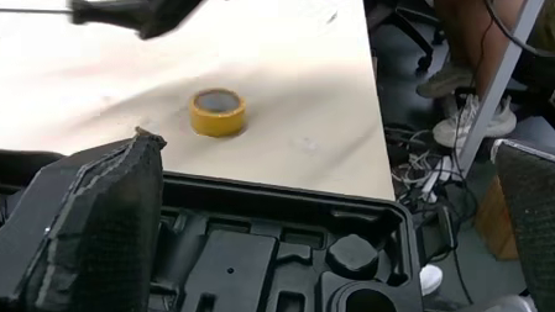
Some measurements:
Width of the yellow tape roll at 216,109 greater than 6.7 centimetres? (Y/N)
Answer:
N
